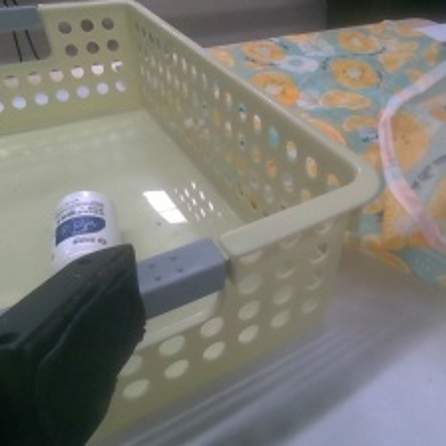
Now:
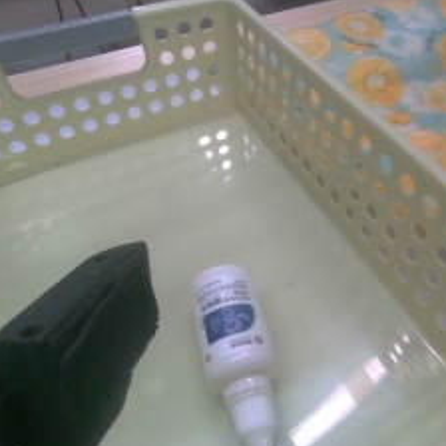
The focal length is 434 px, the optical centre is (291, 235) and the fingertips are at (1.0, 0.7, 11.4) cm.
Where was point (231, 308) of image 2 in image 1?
[83, 218]
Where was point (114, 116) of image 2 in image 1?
[20, 100]
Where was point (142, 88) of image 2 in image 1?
[48, 76]
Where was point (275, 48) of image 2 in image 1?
[171, 43]
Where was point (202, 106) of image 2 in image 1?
[108, 99]
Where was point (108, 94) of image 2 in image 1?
[14, 78]
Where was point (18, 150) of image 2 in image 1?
out of view
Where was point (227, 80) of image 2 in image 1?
[132, 78]
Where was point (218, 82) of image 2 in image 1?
[122, 79]
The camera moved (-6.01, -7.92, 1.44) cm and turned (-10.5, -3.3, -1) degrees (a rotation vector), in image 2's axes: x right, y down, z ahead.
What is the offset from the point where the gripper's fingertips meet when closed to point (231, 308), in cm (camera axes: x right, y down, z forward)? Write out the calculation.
Same point in image 1: (83, 218)
Lens distortion: small
With the camera's turn undone = (83, 218) rotated by (10.5, 3.3, 1) degrees = (109, 135)
Shift in y = 135 - 308 = -173 px
Pixels from centre = 135 - 235 = -100 px
Depth = (focal length * move down - pixels from centre * move ahead) / shift = (434 * (-7.92) - (-100) * 1.44) / (-173) = (-3437.28 - (-144)) / (-173) = -3293.28 / (-173) = 19.0 cm
Right of the camera = (x - centre x) * depth / focal length = (231 - 291) * 19.0 / 434 = -2.6 cm
Down from the camera = (y - centre y) * depth / focal length = (308 - 235) * 19.0 / 434 = 3.2 cm
From the fingertips = (right, down, depth) - fingertips = (-2.6, 3.2, 19.0) - (1.0, 0.7, 11.4) = (-3.6, 2.5, 7.6) cm
If I closed now, would that point be between the fingertips? no
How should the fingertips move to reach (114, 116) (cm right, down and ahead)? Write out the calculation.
Same point in image 1: (20, 100)
Lens distortion: small
With the camera's turn undone = (20, 100) rotated by (10.5, 3.3, 1) degrees = (37, 8)
Shift in y = 8 - 116 = -108 px
Pixels from centre = 8 - 235 = -227 px
Depth = (focal length * move down - pixels from centre * move ahead) / shift = (434 * (-7.92) - (-227) * 1.44) / (-108) = (-3437.28 - (-326.88)) / (-108) = -3110.4 / (-108) = 28.8 cm
Right of the camera = (x - centre x) * depth / focal length = (114 - 291) * 28.8 / 434 = -11.7 cm
Down from the camera = (y - centre y) * depth / focal length = (116 - 235) * 28.8 / 434 = -7.9 cm
From the fingertips = (right, down, depth) - fingertips = (-11.7, -7.9, 28.8) - (1.0, 0.7, 11.4) = (-12.7, -8.6, 17.4) cm
If I closed now, would that point be between the fingertips? no
